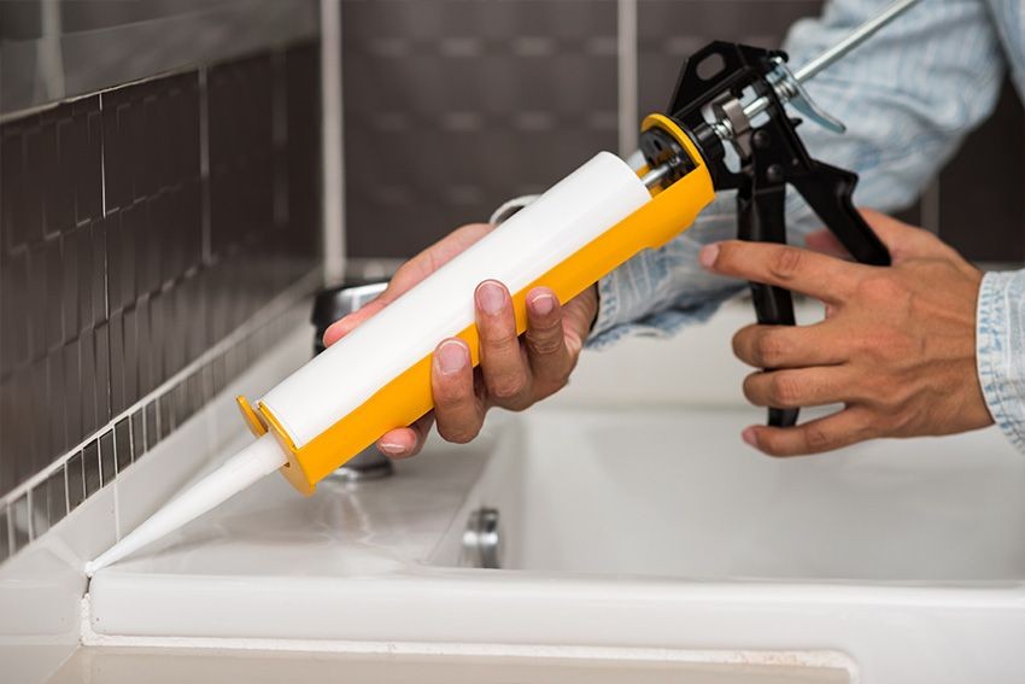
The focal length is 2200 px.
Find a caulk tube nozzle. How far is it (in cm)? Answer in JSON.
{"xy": [199, 498], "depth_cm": 97.3}
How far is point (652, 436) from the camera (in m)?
1.313
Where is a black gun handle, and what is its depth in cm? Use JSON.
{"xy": [766, 296], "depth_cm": 110.2}
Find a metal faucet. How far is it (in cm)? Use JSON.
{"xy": [321, 321], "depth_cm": 117.6}
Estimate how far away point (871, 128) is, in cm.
124.9
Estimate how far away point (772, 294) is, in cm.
109.9
